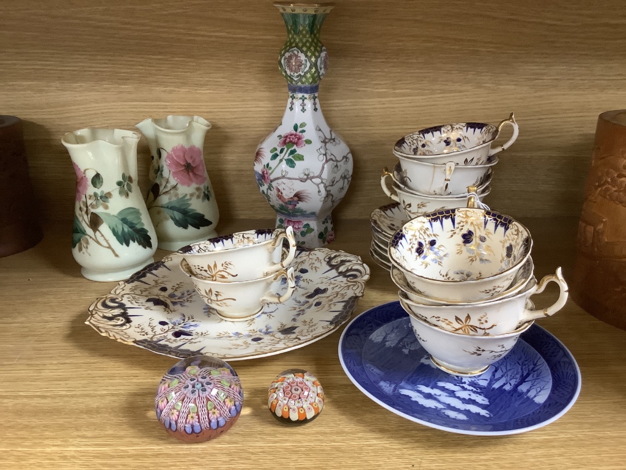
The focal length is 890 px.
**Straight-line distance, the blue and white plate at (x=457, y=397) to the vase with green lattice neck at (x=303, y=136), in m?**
around 0.319 m

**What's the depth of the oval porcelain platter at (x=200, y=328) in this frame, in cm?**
around 76.7 cm

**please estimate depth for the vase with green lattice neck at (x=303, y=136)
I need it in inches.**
around 34.3 in

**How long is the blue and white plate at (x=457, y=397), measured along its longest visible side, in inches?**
around 7.2 in

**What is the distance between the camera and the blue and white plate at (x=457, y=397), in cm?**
around 67.0 cm

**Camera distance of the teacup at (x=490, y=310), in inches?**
around 25.3 in

